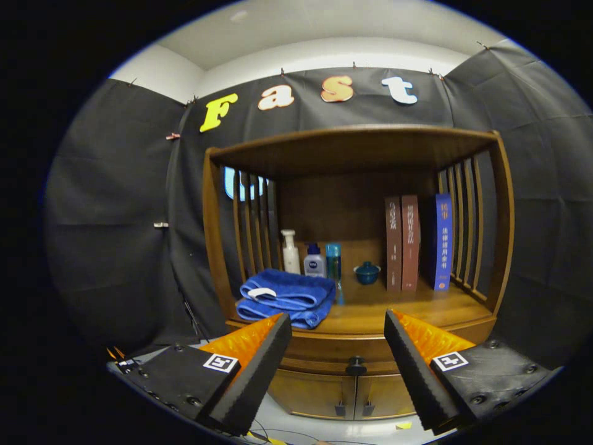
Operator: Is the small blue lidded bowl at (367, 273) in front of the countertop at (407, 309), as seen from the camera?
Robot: No
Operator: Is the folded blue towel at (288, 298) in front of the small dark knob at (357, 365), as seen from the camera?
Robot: No
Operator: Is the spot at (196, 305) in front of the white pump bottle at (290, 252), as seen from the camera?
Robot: No
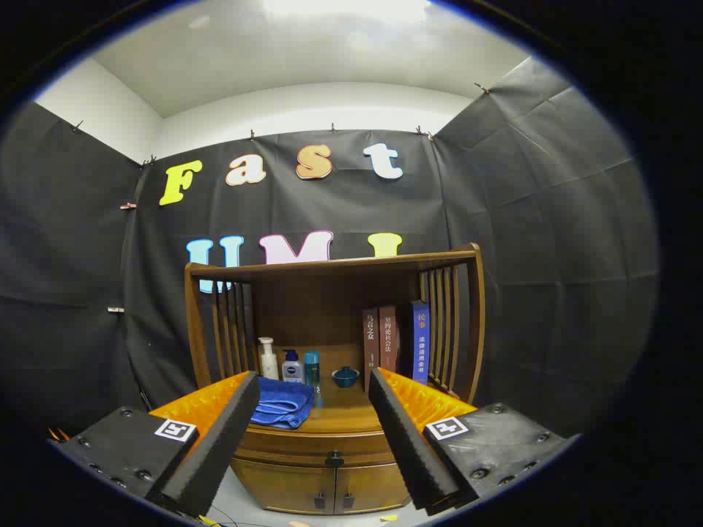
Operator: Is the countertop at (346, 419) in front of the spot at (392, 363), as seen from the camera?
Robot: Yes
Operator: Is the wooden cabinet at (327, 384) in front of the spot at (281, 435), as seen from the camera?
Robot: No
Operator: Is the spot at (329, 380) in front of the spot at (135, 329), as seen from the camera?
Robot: Yes
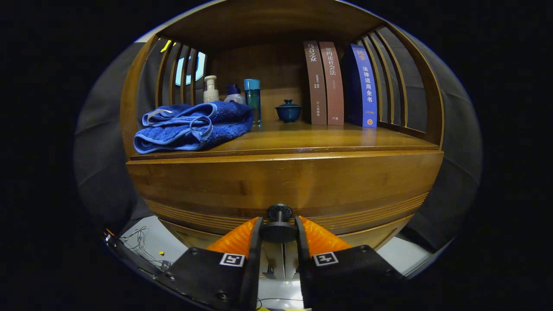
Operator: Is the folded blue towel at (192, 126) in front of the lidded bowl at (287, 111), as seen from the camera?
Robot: Yes
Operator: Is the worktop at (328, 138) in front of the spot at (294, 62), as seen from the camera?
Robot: Yes
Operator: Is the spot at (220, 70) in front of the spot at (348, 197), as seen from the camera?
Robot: No
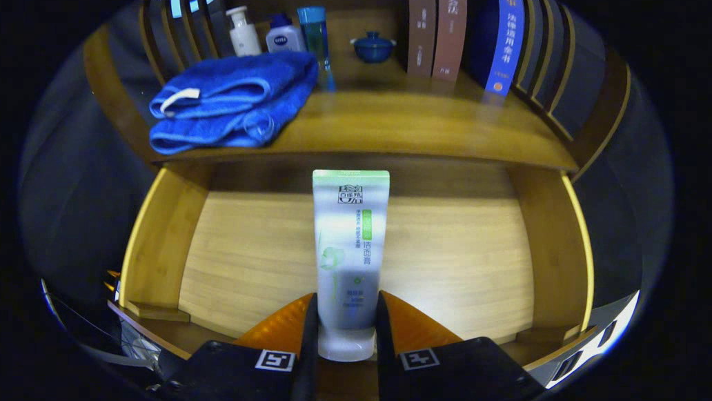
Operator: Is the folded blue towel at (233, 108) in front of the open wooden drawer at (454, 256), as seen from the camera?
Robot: Yes
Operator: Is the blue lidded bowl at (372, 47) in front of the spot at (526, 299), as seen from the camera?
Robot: No
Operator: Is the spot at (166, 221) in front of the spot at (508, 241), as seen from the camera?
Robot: Yes
